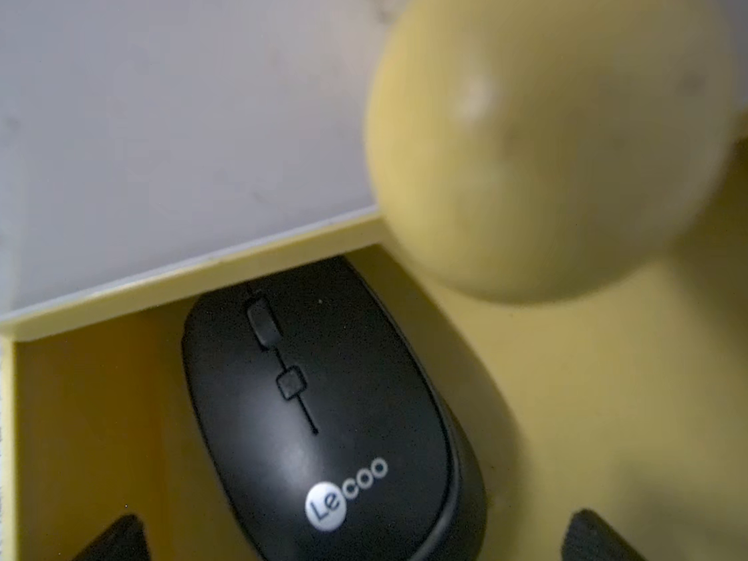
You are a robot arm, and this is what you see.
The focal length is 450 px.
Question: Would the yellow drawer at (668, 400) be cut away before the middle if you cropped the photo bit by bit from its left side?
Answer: no

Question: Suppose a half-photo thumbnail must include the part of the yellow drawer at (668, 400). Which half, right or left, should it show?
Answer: right

